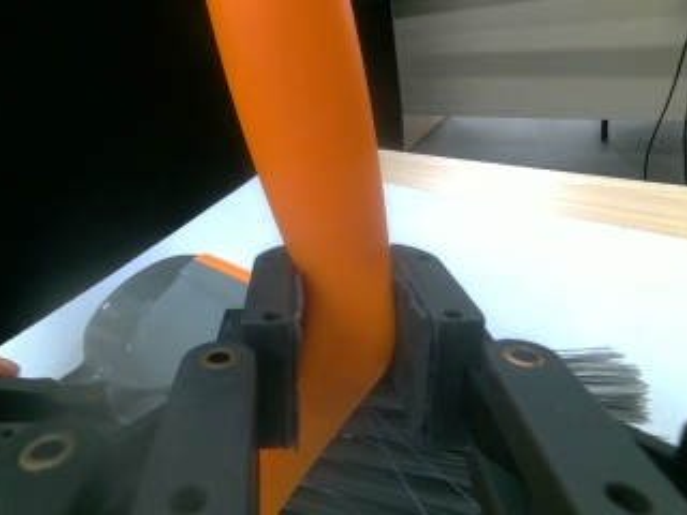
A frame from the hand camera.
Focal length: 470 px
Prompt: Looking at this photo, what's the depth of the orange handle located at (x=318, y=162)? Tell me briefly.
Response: Roughly 3.3 in.

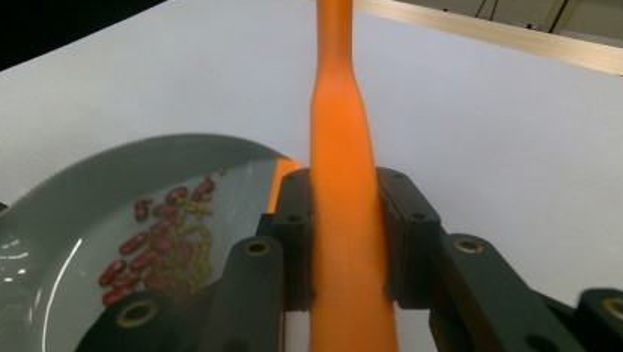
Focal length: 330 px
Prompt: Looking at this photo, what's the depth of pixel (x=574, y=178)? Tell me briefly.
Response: Roughly 8.6 in.

